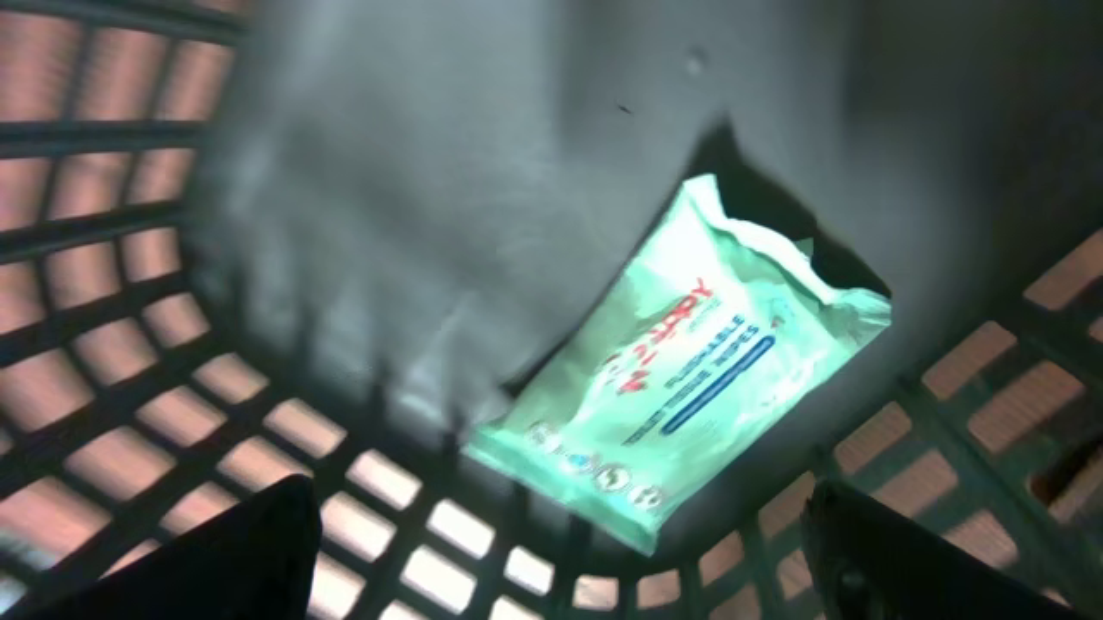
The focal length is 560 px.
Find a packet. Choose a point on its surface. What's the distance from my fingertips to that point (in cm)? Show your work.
Where the fingertips would meet: pixel (551, 508), depth ≈ 9.5 cm
Packet: pixel (717, 333), depth ≈ 17.3 cm
Ahead = object depth - fingertip depth = 17.3 - 9.5 = 7.8 cm
Right of the fingertips ≈ 5.1 cm
Down from the fingertips ≈ -2.7 cm
Straight-line distance = √(ahead² + right² + down²) = √(7.8² + 5.1² + (-2.7)²) = 9.7 cm
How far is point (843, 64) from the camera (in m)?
0.158
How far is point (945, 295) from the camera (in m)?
0.176
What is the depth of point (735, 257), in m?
0.171
